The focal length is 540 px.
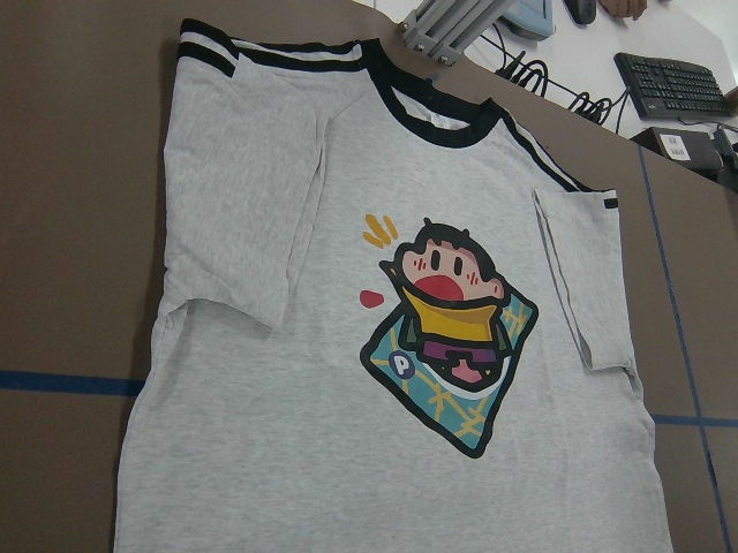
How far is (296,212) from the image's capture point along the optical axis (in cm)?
42.9

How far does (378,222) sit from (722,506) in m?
0.534

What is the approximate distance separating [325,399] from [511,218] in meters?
0.302

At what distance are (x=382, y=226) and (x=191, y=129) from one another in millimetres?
174

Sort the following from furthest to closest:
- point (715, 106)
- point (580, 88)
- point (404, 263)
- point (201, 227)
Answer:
point (715, 106), point (580, 88), point (404, 263), point (201, 227)

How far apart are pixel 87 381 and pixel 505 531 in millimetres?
341

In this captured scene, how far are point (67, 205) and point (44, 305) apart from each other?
2.66 inches

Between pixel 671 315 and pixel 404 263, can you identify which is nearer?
pixel 404 263

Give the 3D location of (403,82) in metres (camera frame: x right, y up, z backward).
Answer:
(0.034, 0.202, -0.548)

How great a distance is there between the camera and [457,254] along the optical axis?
51.5 cm

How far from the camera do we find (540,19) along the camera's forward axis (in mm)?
904

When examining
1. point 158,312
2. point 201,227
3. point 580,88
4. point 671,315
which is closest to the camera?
point 158,312

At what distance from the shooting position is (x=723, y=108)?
1.239 meters

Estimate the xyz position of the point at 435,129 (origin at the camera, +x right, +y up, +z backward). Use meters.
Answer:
(0.068, 0.155, -0.552)

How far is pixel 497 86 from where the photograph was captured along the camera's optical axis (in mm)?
644

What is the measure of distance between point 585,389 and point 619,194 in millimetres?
307

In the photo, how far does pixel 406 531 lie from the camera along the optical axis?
0.394 metres

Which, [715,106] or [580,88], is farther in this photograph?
[715,106]

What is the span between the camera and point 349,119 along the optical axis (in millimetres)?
496

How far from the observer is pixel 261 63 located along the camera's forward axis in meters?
0.459

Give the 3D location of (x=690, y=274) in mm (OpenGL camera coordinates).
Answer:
(453, 7, -756)

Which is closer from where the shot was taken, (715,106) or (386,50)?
(386,50)

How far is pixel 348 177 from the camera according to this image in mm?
473
